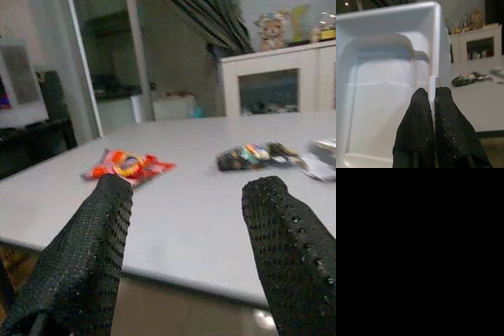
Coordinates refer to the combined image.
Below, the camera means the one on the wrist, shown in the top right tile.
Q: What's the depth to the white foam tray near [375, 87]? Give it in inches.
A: About 5.1 inches
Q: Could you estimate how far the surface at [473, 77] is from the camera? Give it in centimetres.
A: About 49.9 centimetres
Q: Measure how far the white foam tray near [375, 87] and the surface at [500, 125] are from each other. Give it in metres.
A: About 0.252 metres
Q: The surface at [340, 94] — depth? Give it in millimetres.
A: About 128 millimetres
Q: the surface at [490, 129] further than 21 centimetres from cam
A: Yep
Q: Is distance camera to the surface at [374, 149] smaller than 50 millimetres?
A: Nope
